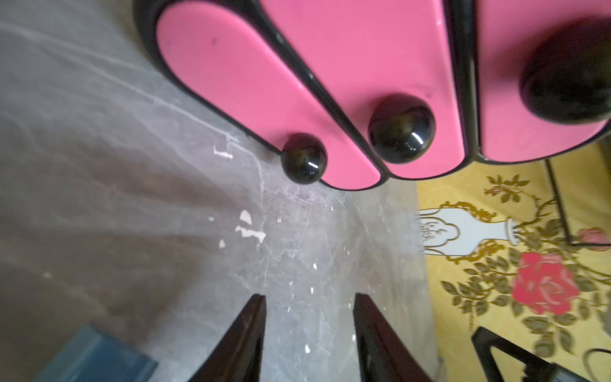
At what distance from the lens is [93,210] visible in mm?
81

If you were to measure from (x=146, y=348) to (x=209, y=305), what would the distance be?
2.8 centimetres

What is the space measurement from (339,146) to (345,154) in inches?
0.48

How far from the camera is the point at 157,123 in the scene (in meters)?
0.103

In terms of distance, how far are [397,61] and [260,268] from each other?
129 millimetres

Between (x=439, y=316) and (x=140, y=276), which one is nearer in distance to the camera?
(x=140, y=276)

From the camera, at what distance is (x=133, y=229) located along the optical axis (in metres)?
0.089

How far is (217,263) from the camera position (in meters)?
0.116

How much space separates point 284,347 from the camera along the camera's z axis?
0.472 ft

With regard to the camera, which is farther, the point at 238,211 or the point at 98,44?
the point at 238,211

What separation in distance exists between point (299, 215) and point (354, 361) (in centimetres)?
15.3

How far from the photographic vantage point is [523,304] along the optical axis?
49.9 centimetres

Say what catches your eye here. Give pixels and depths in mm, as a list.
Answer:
- bottom drawer (251,92): 107 mm

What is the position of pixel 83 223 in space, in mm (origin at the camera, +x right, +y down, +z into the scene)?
(-82, 13, 78)

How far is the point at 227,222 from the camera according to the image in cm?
12.4

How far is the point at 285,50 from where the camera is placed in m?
0.085

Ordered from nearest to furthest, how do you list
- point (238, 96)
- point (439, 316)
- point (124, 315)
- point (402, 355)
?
point (402, 355)
point (124, 315)
point (238, 96)
point (439, 316)

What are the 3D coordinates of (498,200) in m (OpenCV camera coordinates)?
(0.504, 0.037, 0.561)
